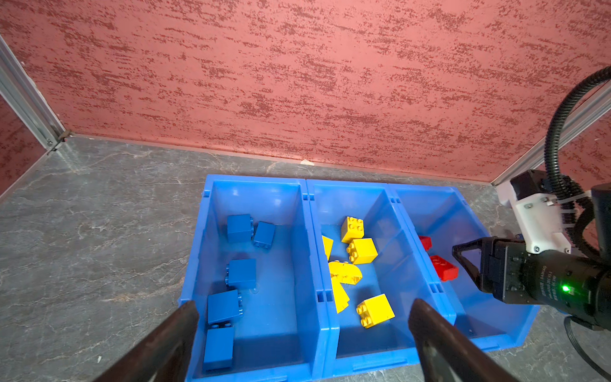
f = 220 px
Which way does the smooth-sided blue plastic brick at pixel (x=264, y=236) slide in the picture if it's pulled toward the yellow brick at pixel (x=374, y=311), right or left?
right
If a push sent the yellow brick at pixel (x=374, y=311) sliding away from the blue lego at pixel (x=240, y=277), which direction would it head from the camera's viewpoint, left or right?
right
